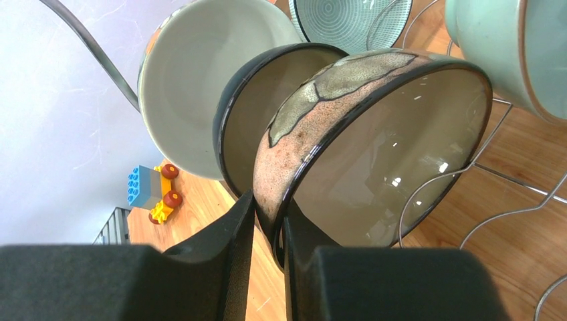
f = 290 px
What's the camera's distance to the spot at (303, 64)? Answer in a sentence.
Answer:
The spot at (303, 64) lies at roughly 18.0 cm from the camera.
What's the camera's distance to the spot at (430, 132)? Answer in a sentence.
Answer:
The spot at (430, 132) lies at roughly 16.6 cm from the camera.
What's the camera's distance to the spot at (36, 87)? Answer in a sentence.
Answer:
The spot at (36, 87) lies at roughly 47.6 cm from the camera.
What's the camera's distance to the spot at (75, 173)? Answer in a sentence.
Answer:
The spot at (75, 173) lies at roughly 57.8 cm from the camera.
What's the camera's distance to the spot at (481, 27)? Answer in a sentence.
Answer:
The spot at (481, 27) lies at roughly 11.8 cm from the camera.
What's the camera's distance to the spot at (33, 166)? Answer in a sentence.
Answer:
The spot at (33, 166) lies at roughly 53.5 cm from the camera.
